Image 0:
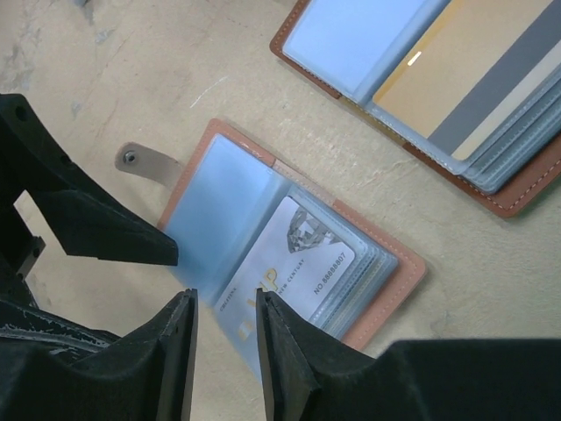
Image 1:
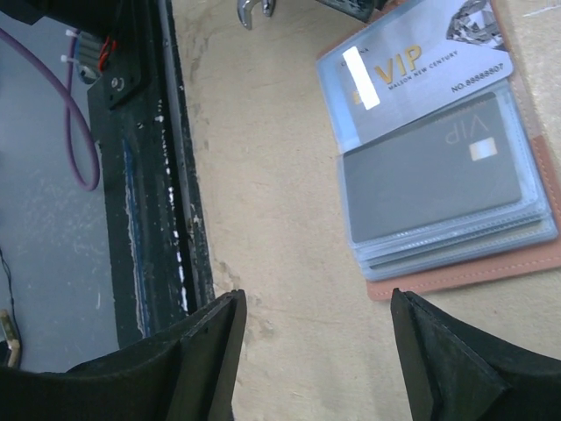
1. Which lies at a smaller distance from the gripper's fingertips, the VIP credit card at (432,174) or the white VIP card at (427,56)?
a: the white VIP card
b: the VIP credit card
b: the VIP credit card
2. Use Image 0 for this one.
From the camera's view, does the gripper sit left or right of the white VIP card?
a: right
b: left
b: left
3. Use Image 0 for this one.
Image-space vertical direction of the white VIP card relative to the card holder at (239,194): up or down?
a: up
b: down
b: down
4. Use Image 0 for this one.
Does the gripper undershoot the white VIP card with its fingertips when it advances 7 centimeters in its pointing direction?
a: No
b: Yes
a: No
